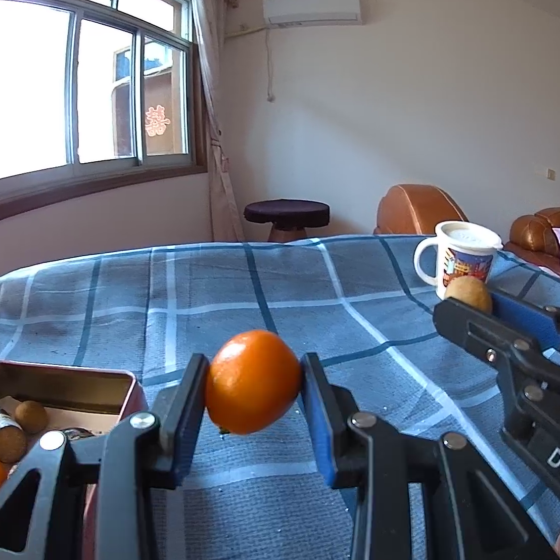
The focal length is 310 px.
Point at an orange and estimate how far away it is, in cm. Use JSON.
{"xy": [253, 382], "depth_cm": 9.9}
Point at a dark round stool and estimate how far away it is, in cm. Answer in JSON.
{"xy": [286, 216], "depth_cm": 199.6}
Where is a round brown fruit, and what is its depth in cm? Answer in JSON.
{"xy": [31, 416], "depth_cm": 17.4}
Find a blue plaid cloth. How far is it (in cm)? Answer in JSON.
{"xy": [263, 291], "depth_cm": 37.5}
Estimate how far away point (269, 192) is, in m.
2.51
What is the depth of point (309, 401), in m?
0.10
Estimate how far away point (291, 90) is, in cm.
212.8
